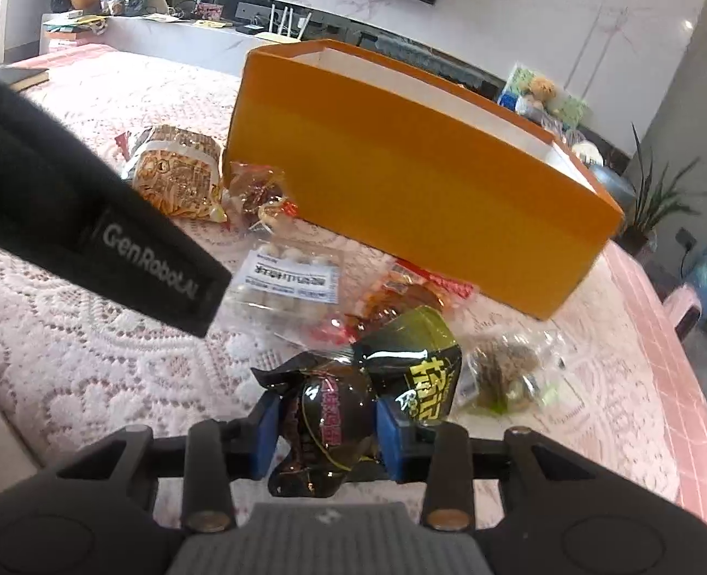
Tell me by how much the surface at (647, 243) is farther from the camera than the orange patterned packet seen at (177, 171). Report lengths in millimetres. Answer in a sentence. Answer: The extra depth of the surface at (647, 243) over the orange patterned packet seen at (177, 171) is 1432 millimeters.
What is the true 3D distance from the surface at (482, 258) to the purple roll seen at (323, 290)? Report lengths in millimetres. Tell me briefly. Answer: The camera can't see the purple roll from here.
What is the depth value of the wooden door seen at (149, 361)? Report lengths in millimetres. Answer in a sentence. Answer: I'd need a view that shows the wooden door, and this one doesn't.
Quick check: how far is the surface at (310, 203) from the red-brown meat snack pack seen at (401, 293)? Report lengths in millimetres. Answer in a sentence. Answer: The estimated distance from the red-brown meat snack pack seen at (401, 293) to the surface at (310, 203) is 99 millimeters.
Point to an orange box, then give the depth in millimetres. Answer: (407, 177), 274 millimeters
